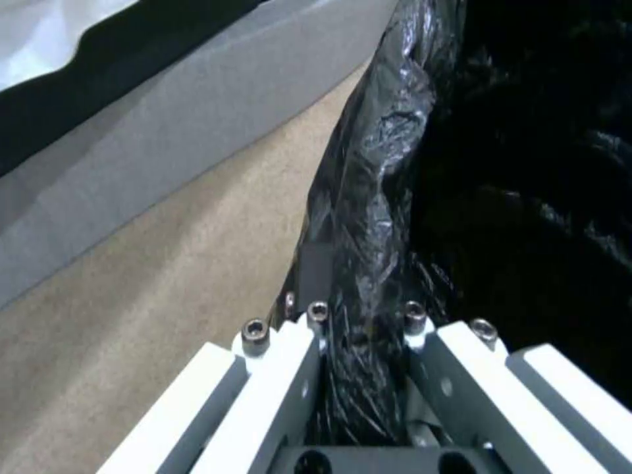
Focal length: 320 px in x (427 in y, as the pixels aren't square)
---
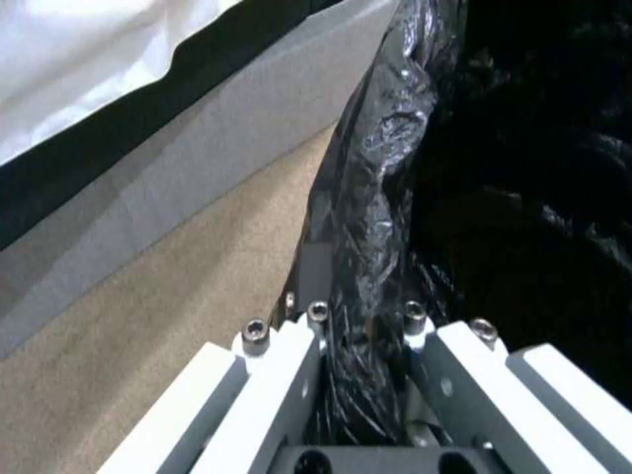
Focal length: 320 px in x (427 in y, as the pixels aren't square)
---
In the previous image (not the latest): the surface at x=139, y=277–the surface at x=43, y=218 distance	13 cm.
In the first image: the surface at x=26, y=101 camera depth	27 cm.
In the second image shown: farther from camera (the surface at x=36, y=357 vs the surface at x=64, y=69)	The surface at x=36, y=357.
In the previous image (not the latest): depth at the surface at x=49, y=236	42 cm.
